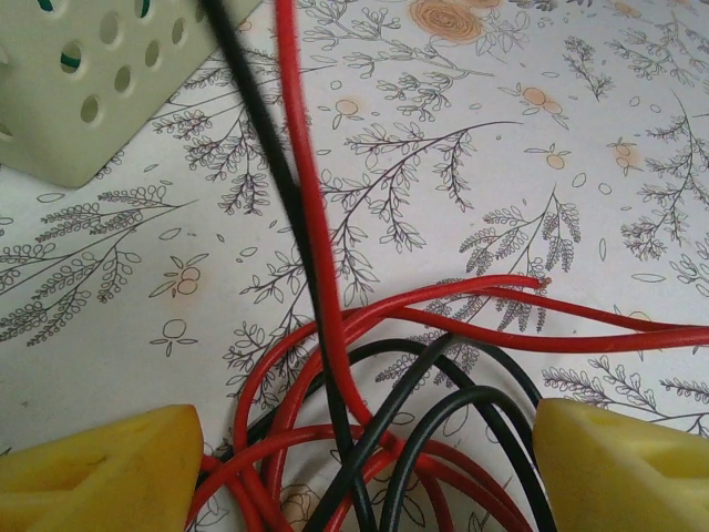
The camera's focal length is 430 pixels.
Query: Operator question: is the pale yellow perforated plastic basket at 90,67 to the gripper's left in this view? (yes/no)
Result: yes
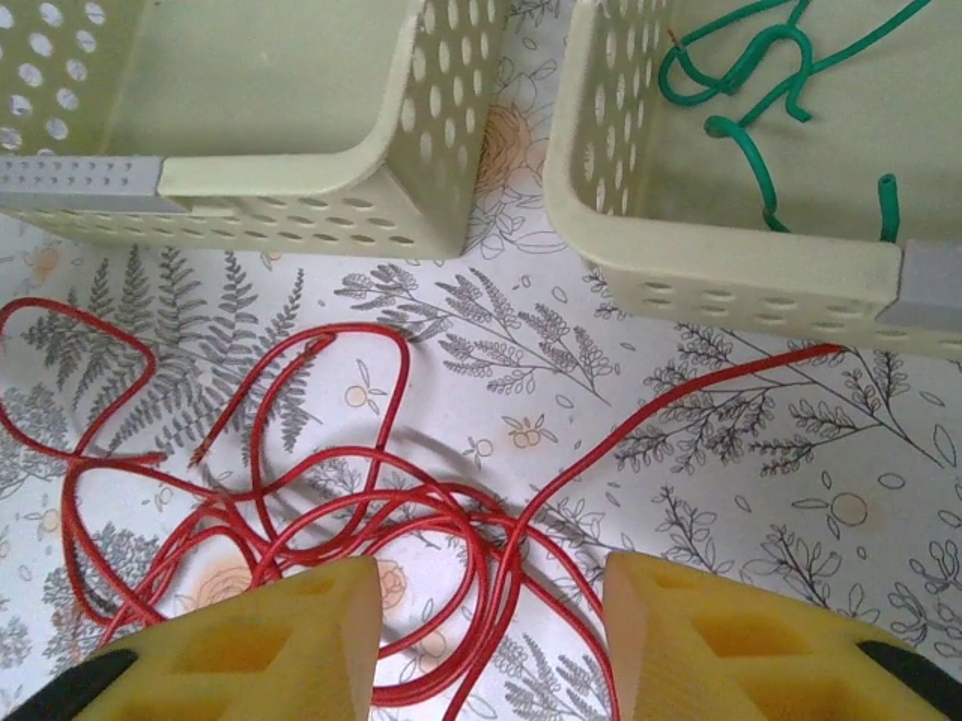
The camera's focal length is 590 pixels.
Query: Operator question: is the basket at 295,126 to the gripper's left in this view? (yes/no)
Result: yes
